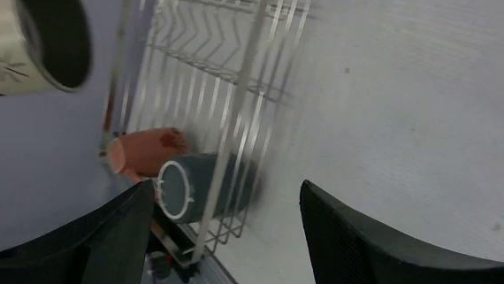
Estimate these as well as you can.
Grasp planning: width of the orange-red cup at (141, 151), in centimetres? 6.8 centimetres
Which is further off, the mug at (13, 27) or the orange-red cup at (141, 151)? the orange-red cup
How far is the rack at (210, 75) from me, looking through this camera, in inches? 21.8 inches
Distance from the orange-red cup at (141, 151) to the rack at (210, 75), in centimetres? 15.9 centimetres
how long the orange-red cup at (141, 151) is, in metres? 0.123 metres
